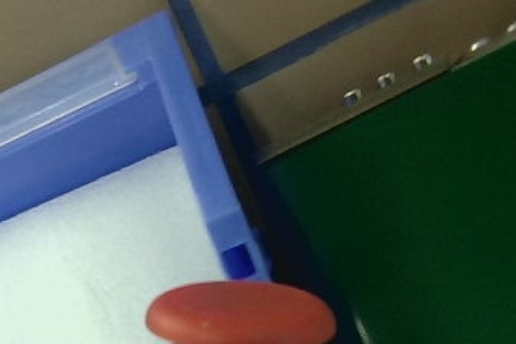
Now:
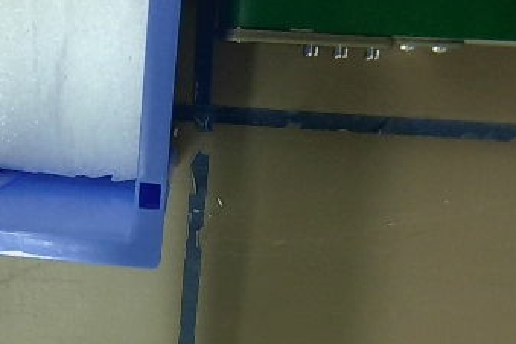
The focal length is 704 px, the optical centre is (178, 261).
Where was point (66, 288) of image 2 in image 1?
out of view
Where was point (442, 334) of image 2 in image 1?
out of view
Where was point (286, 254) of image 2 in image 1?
out of view
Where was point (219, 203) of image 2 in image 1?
out of view
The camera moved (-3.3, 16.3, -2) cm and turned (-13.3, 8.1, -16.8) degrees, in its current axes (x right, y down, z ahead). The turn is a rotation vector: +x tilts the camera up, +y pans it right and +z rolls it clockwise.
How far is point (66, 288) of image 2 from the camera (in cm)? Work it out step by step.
Same point in image 1: out of view, so can't triangulate
Depth by eye ≈ 42.7 cm
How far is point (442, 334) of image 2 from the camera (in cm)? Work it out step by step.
Same point in image 1: out of view, so can't triangulate
Depth by eye ≈ 42.7 cm
